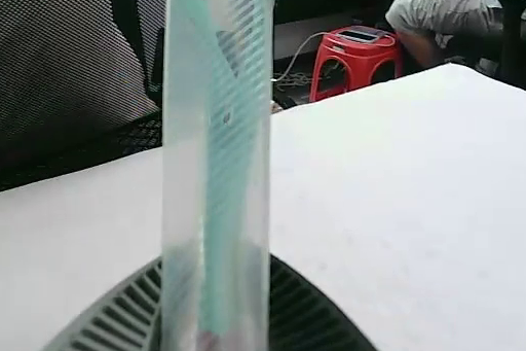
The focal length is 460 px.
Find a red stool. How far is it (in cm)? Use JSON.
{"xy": [355, 46], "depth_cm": 170.9}
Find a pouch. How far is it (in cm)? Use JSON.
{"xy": [218, 176], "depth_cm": 13.4}
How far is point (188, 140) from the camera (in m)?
0.14
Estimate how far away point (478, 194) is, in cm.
46.5
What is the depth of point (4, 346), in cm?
33.0
